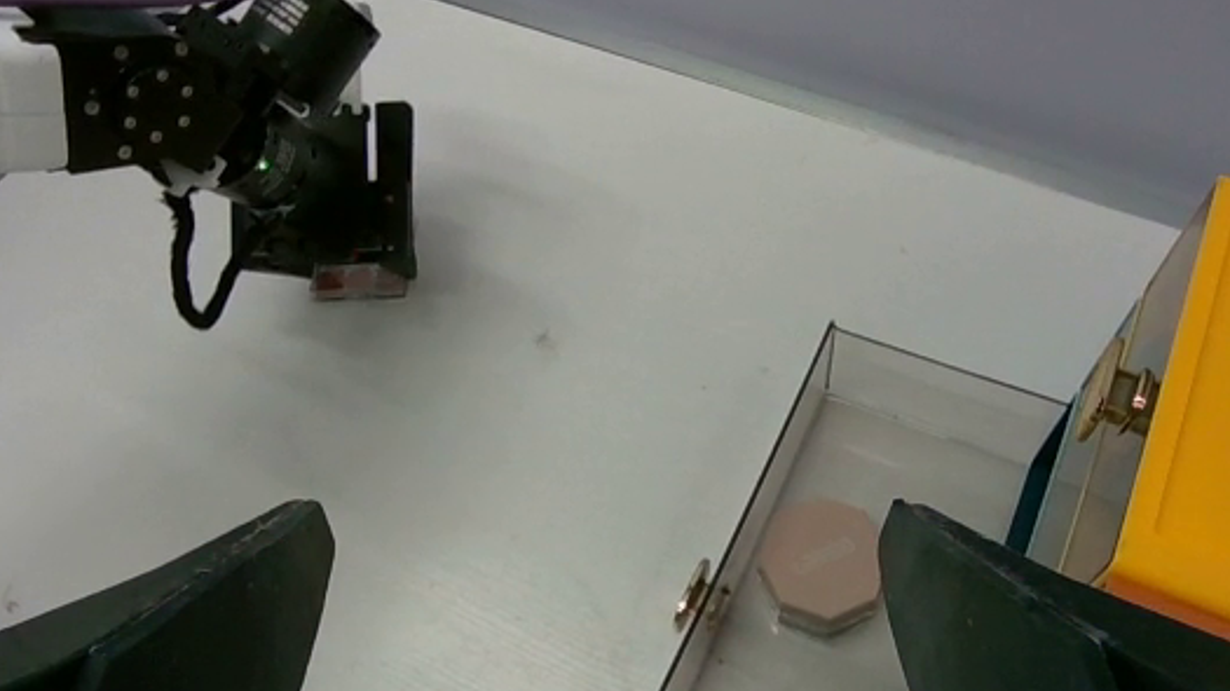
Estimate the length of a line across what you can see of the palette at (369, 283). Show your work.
True size ≈ 6.5 cm
Opposite edges: (312, 283), (408, 283)
Size in pixels = 408 − 312 = 96 px
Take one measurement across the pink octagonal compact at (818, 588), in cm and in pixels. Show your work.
True size ≈ 7.0 cm
Opposite edges: (815, 500), (821, 636)
Size in pixels = √((821 − 815)² + (636 − 500)²) = 136 px
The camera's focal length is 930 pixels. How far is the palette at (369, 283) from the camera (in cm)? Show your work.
Depth = focal length × true size / size in pixels = 930 × 6.5 / 96 = 63.0 cm
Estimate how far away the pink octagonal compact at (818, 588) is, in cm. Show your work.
Depth = focal length × true size / size in pixels = 930 × 7.0 / 136 = 47.9 cm
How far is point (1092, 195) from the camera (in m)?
0.62
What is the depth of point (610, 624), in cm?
50.1
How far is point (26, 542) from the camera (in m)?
0.56
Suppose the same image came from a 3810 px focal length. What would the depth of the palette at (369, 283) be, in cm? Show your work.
Depth = focal length × true size / size in pixels = 3810 × 6.5 / 96 = 258.0 cm
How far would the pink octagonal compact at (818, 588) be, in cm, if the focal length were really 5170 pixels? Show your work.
Depth = focal length × true size / size in pixels = 5170 × 7.0 / 136 = 266.1 cm
